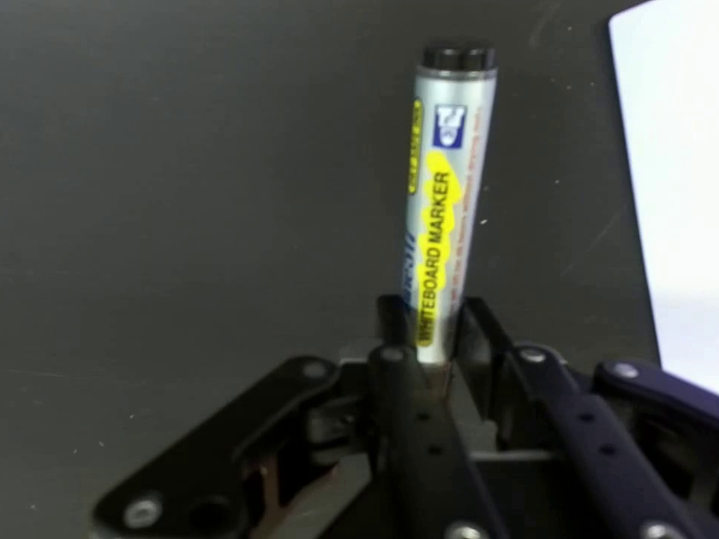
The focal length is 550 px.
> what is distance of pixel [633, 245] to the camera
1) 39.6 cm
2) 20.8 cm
2
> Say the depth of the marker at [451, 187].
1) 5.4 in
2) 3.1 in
1
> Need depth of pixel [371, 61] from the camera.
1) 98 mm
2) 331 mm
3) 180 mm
3
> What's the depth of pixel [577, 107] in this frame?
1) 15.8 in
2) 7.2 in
2
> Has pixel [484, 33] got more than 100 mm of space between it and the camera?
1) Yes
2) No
1
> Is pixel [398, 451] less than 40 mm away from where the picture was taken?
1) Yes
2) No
2
